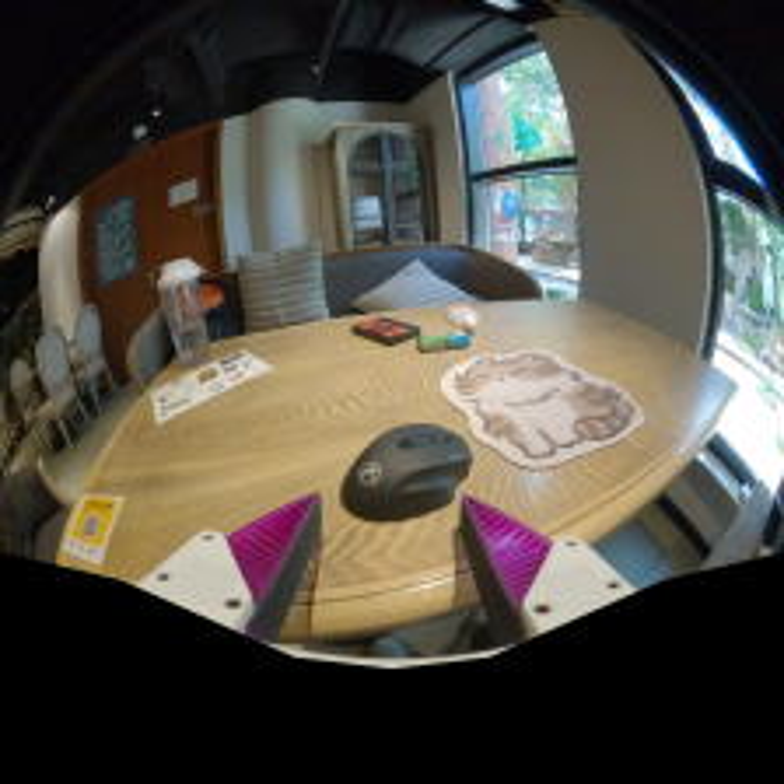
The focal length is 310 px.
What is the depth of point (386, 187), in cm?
204.9
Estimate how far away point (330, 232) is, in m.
2.433
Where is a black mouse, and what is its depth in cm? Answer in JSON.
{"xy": [411, 470], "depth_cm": 22.2}
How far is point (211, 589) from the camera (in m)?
0.064
